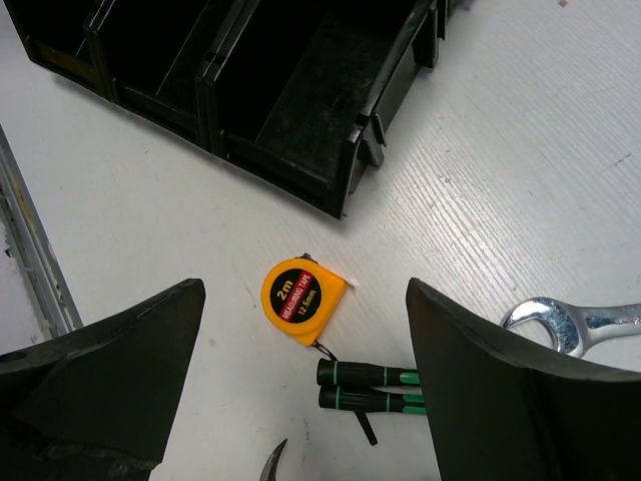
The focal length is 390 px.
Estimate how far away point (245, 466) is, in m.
0.299
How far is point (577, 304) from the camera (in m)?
0.258
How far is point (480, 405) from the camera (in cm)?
8.4
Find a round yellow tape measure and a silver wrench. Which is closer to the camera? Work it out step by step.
Round yellow tape measure: at (301, 295), depth: about 28.7 cm
Silver wrench: at (577, 328), depth: about 25.2 cm
Comparison: 25.2 < 28.7
Answer: silver wrench
